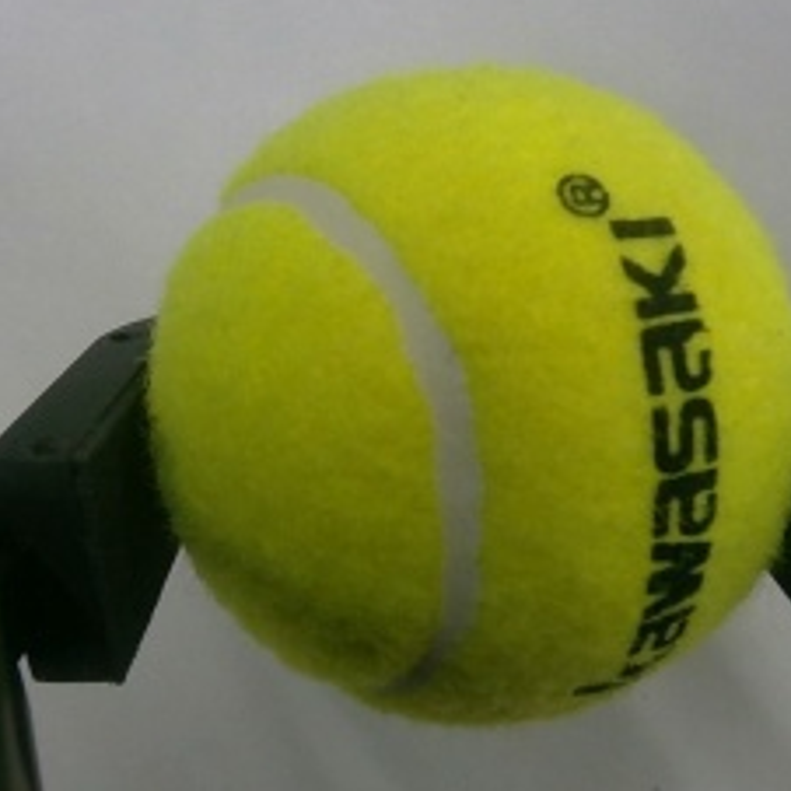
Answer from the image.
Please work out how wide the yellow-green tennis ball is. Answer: 6.2 centimetres
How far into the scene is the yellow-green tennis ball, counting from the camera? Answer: 6.0 centimetres
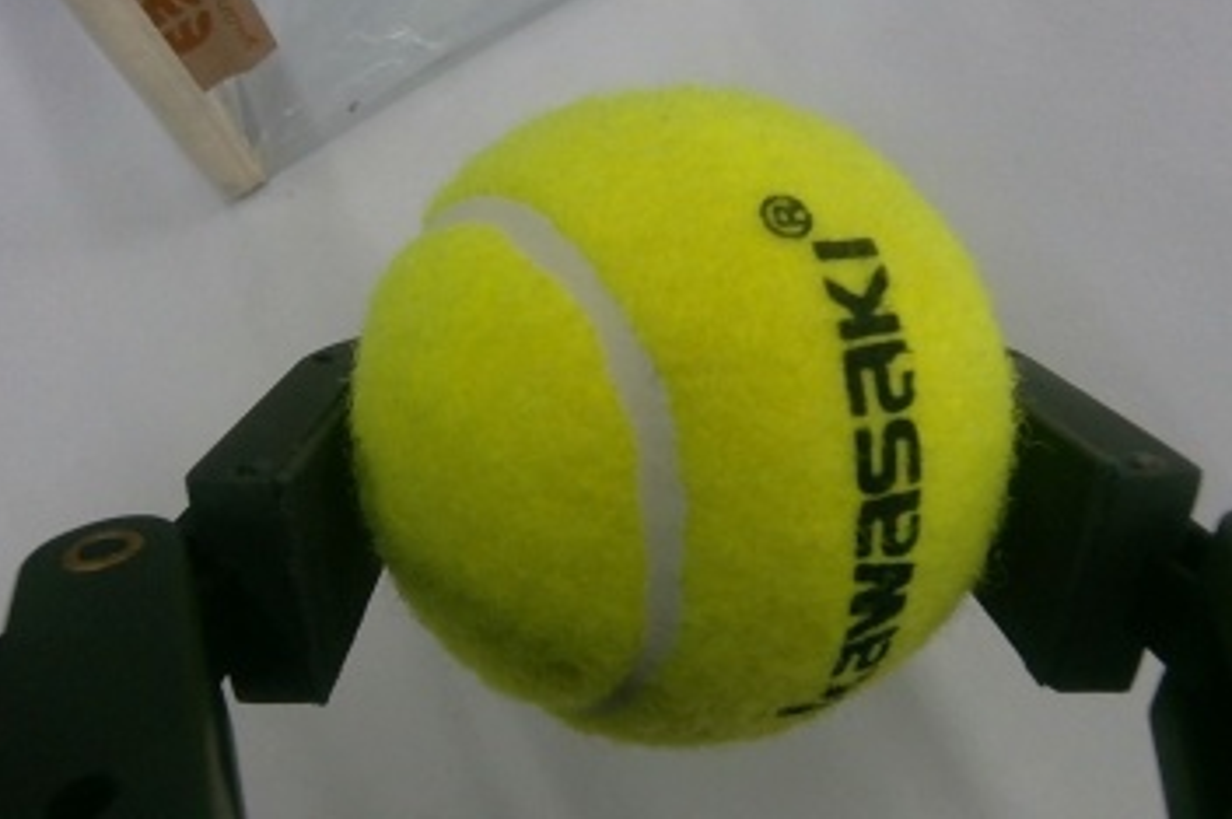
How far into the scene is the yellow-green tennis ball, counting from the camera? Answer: 6.0 centimetres
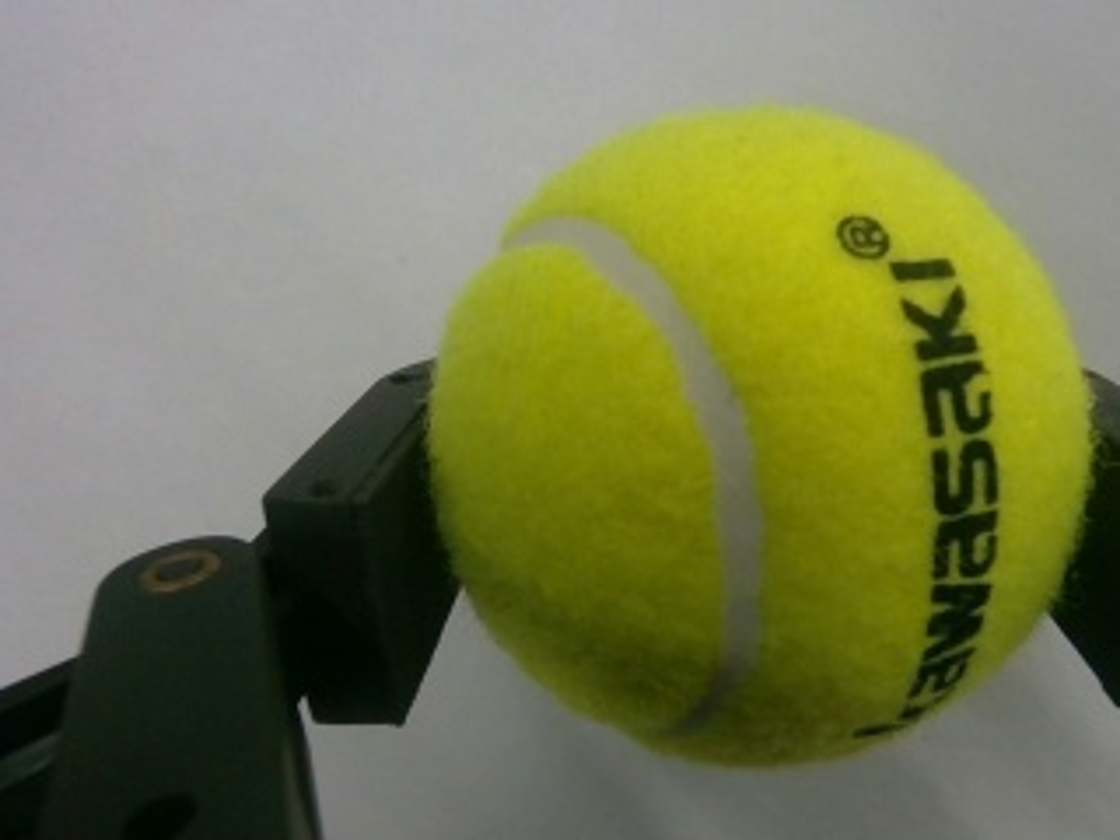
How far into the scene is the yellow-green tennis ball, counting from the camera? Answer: 6.0 centimetres
